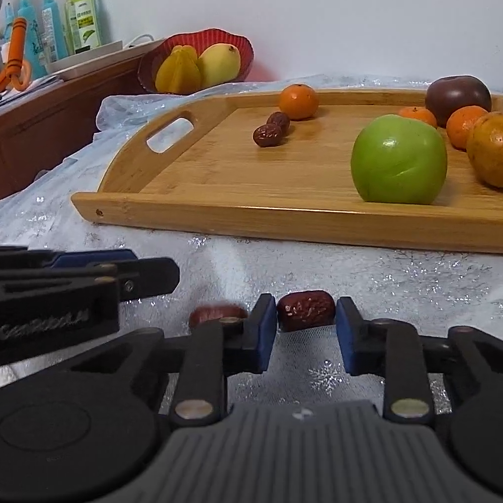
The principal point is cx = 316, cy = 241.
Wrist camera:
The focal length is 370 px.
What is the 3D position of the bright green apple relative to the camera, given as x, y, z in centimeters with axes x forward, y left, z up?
19.4, -5.0, 2.7

